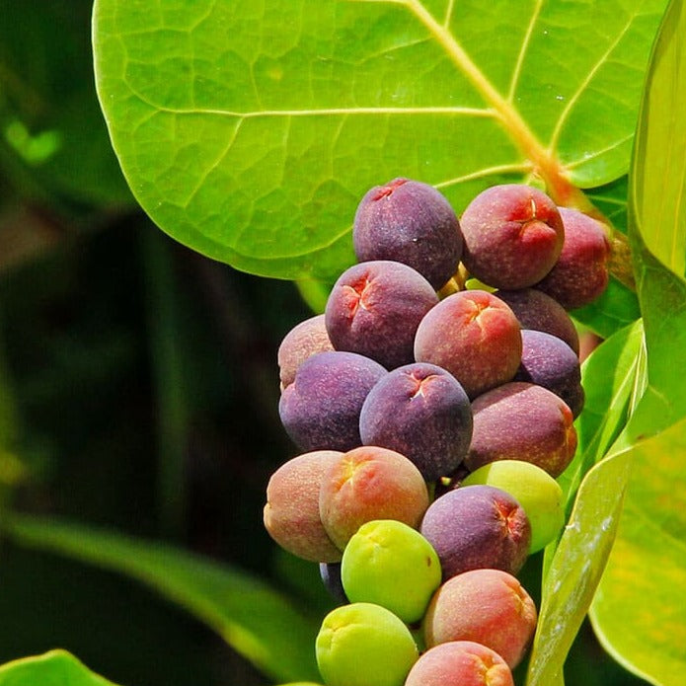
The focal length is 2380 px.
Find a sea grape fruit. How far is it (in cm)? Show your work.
Pixel: (419, 418)
Opposite edges: (377, 383), (464, 456)
Size in the image = √((464 - 377)² + (456 - 383)²) = 114 px
Physical size ≈ 2.0 cm
Depth = focal length · physical size / size in the image = 2380 · 2.0 / 114 = 41.8 cm
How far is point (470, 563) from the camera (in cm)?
40.7
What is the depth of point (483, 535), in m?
0.403
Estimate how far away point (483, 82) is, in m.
0.483
